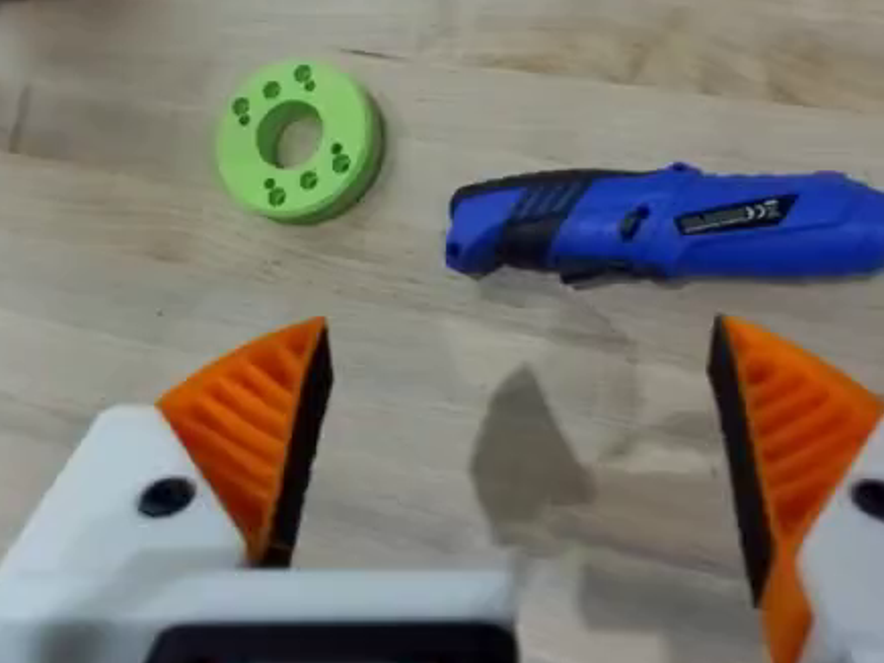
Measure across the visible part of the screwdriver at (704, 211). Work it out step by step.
True size ≈ 4.6 cm
Edge pixels: (703, 174), (706, 278)
Size in pixels = √((706 − 703)² + (278 − 174)²) = 104 px
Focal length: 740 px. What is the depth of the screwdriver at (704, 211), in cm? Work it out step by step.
Depth = focal length × true size / size in pixels = 740 × 4.6 / 104 = 32.7 cm
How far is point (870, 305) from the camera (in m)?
0.339
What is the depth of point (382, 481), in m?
0.370
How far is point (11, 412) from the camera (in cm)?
41.8
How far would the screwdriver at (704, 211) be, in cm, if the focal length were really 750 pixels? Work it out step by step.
Depth = focal length × true size / size in pixels = 750 × 4.6 / 104 = 33.2 cm
